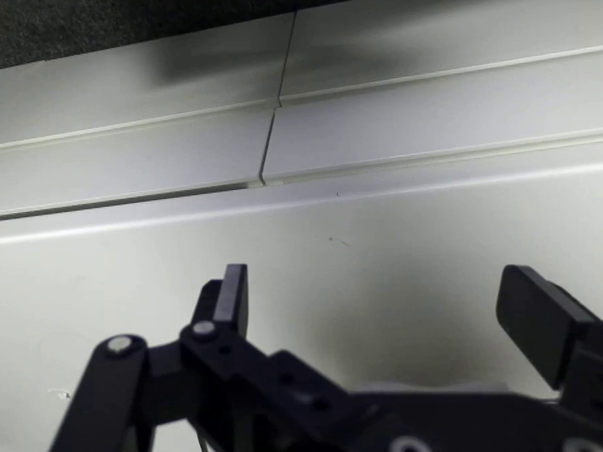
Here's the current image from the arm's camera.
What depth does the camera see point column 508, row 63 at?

The depth is 520 mm.

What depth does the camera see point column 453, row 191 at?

The depth is 352 mm.

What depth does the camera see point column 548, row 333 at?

The depth is 135 mm.

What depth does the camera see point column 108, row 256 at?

The depth is 406 mm.

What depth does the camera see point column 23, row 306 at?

The depth is 451 mm.

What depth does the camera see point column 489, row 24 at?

The depth is 648 mm.

